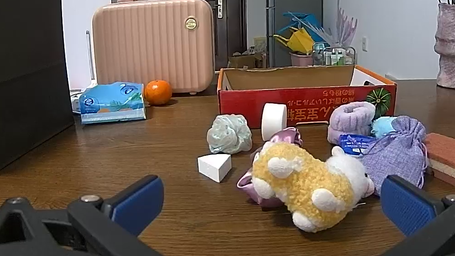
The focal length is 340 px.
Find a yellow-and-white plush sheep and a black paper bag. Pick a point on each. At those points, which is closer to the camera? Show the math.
Yellow-and-white plush sheep: pixel (312, 186), depth ≈ 29.2 cm
Black paper bag: pixel (2, 62), depth ≈ 39.8 cm
Comparison: 29.2 < 39.8
Closer to the camera: yellow-and-white plush sheep
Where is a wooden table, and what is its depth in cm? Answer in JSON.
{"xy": [70, 191], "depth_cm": 36.2}
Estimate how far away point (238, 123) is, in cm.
49.0
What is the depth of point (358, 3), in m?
2.28
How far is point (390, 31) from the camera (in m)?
1.80
